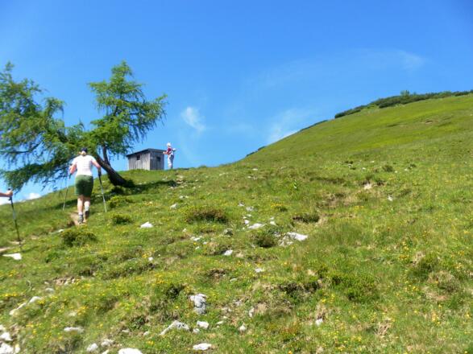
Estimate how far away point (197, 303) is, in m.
4.035
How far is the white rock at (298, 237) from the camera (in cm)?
620.0
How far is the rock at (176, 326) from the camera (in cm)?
390.0
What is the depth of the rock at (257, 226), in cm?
720.0
